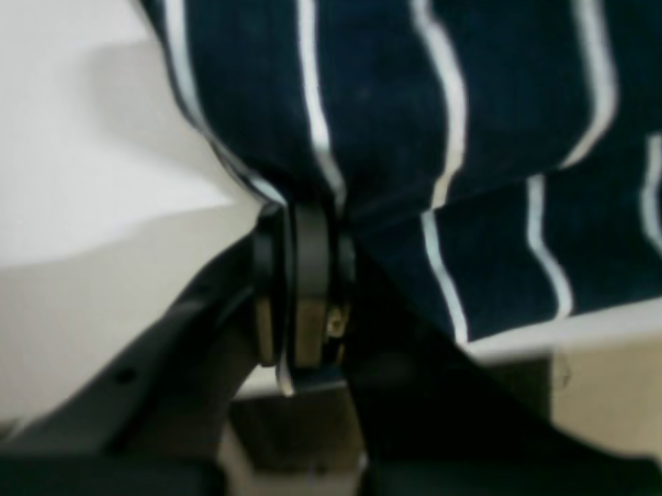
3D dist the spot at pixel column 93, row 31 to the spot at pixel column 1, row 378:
0.159 meters
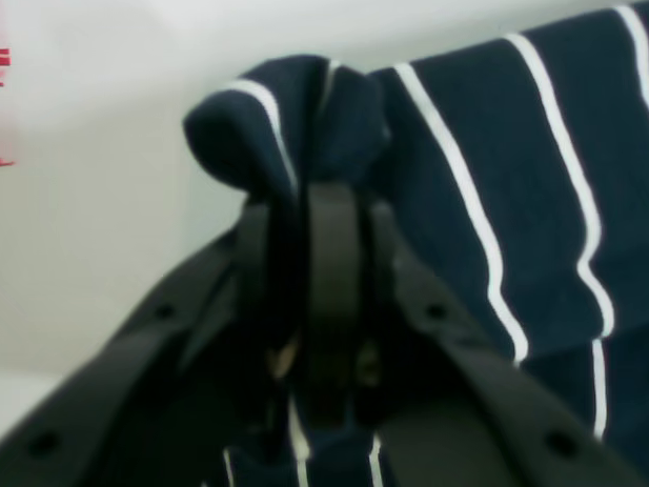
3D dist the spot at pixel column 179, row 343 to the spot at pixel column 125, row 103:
0.153 meters
